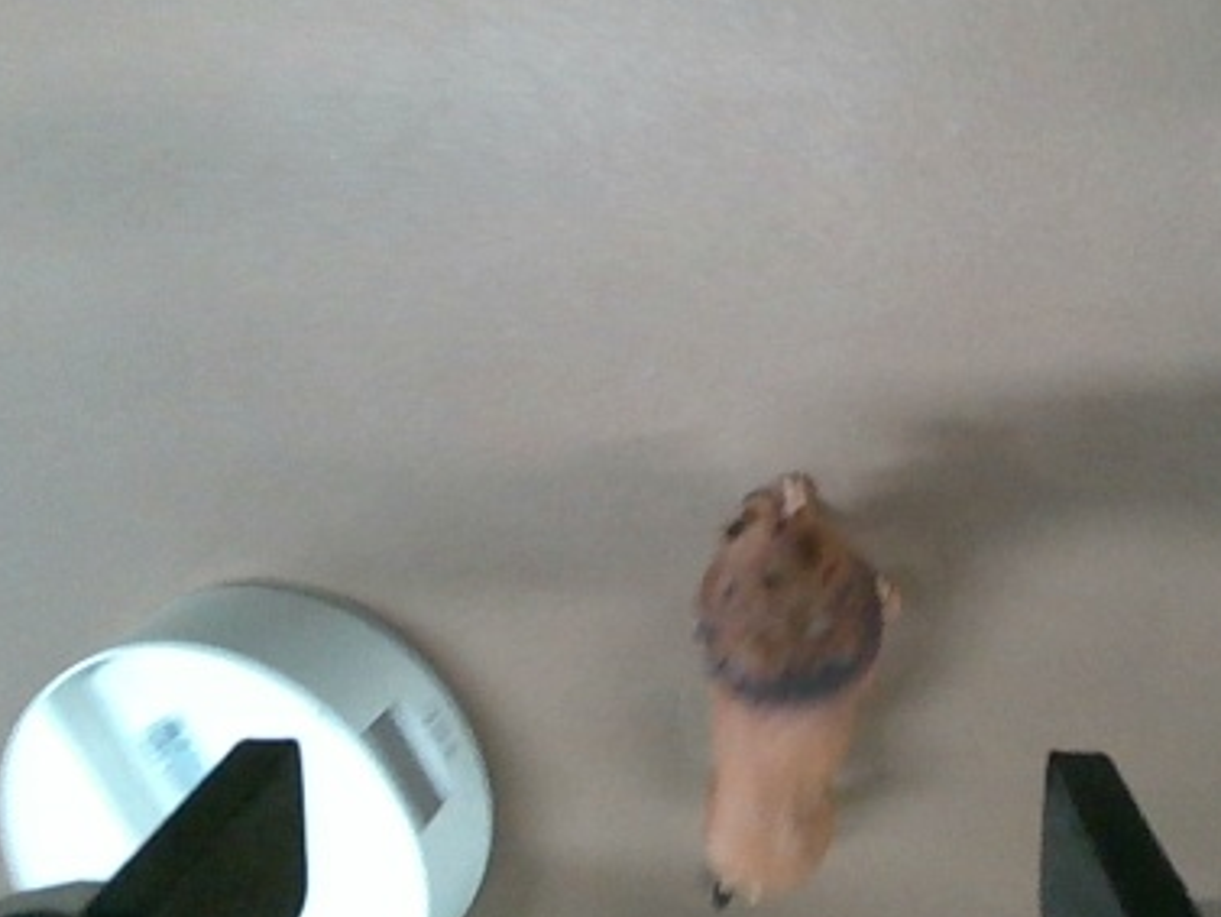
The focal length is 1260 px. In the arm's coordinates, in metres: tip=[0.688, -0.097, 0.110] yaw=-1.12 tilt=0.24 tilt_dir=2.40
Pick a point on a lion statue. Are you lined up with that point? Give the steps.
Lion statue: at (788, 678)
Spot straight below the gripper: (767, 655)
Gap right in the image ≈ 0.003 m
Gap up in the image ≈ -0.005 m
Image right, in the arm's axes = (cos(yaw), sin(yaw)) = (cos(-1.12), sin(-1.12)) = (0.436, -0.900)
Image up, in the arm's axes = (-sin(yaw), cos(yaw)) = (0.900, 0.436)
Move = gap right × image right + gap up × image up = 0.003 × (0.436, -0.900) + (-0.005) × (0.900, 0.436) = (-0.003, -0.005) m
Target = tip + move = (0.688, -0.097) + (-0.003, -0.005) = (0.685, -0.102) m
Length of the move = √((-0.003)² + (-0.005)²) = 0.006 m
Lined up (within 0.02 m)? 0.006 < 0.02, so yes
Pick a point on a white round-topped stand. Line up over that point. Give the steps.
White round-topped stand: at (364, 850)
Spot straight below the gripper: (767, 655)
Gap right in the image ≈ -0.106 m
Gap up in the image ≈ -0.073 m
Image right, in the arm's axes = (cos(yaw), sin(yaw)) = (cos(-1.12), sin(-1.12)) = (0.436, -0.900)
Image up, in the arm's axes = (-sin(yaw), cos(yaw)) = (0.900, 0.436)
Move = gap right × image right + gap up × image up = -0.106 × (0.436, -0.900) + (-0.073) × (0.900, 0.436) = (-0.112, 0.064) m
Target = tip + move = (0.688, -0.097) + (-0.112, 0.064) = (0.576, -0.033) m
Length of the move = √((-0.112)² + 0.064²) = 0.129 m
Lined up already (within 0.02 m)? 0.129 ≥ 0.02, so no
